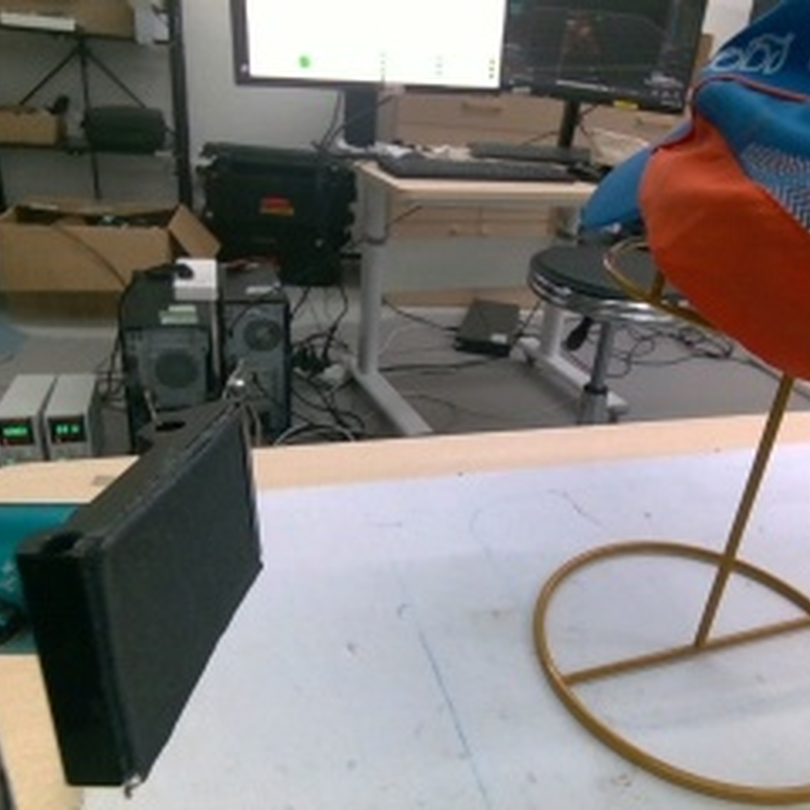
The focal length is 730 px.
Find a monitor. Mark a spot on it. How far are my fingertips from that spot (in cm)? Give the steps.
Where the fingertips would meet: pixel (536, 446), depth ≈ 11.2 cm
Monitor: pixel (366, 45), depth ≈ 158.4 cm
Ahead = object depth - fingertip depth = 158.4 - 11.2 = 147.2 cm
Right of the fingertips ≈ -22.8 cm
Down from the fingertips ≈ -78.3 cm
Distance = √(ahead² + right² + down²) = √(147.2² + (-22.8)² + (-78.3)²) = 168.3 cm
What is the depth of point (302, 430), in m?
1.797
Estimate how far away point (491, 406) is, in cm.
204.0
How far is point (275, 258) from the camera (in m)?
2.781
